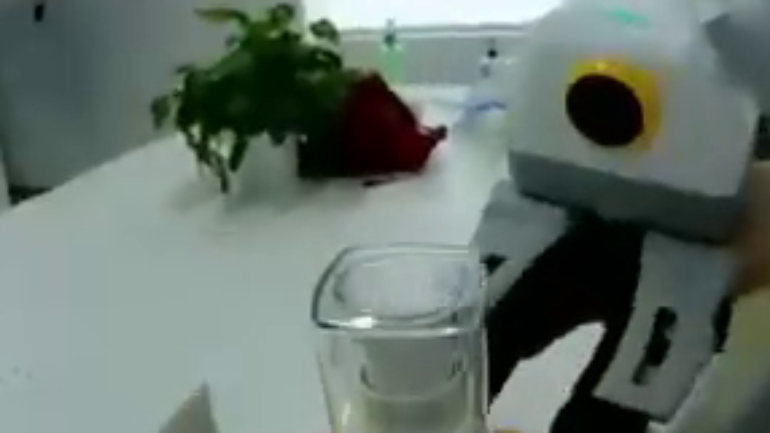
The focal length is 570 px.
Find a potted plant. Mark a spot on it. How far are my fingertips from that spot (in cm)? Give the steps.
Where the fingertips would meet: at (394, 398), depth ≈ 12.4 cm
Potted plant: at (275, 90), depth ≈ 94.3 cm
Forward = object depth - fingertip depth = 94.3 - 12.4 = 81.9 cm
Right of the fingertips ≈ -21.7 cm
Down from the fingertips ≈ -19.9 cm
Straight-line distance = √(forward² + right² + down²) = √(81.9² + (-21.7)² + (-19.9)²) = 87.0 cm
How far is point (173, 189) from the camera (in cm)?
110.5
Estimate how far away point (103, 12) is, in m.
2.725
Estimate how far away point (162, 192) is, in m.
1.083
